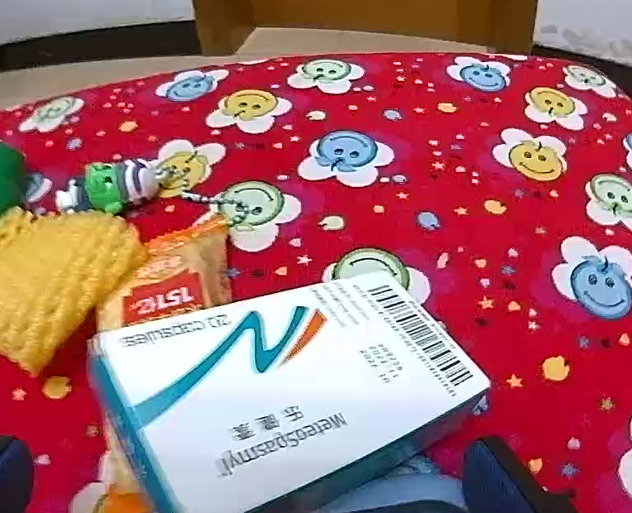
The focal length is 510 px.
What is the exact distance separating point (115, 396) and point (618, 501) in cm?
13.6

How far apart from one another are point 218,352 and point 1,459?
0.054 meters

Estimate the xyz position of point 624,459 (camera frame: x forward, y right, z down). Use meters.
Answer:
(0.123, 0.094, 0.057)

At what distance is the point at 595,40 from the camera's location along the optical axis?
1.179 m

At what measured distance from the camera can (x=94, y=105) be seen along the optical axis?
26.6cm

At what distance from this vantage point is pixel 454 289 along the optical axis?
0.169 m

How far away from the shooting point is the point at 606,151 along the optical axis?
8.67 inches

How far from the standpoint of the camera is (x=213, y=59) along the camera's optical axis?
1497 millimetres

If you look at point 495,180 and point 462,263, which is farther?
point 495,180

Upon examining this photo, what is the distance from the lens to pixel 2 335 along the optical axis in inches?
5.33

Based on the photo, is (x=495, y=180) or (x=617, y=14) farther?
(x=617, y=14)

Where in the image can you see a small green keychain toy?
(120, 185)

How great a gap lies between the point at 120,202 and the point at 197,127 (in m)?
0.062

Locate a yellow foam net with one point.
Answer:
(45, 280)

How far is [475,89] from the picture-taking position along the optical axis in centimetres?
25.7

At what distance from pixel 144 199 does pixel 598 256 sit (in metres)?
0.183

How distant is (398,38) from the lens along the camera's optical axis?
1.510 meters

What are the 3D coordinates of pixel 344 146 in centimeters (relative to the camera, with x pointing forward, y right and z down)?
(22.4, 1.3, -4.8)

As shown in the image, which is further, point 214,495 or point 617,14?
point 617,14

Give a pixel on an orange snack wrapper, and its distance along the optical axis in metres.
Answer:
[174, 289], 0.148 metres
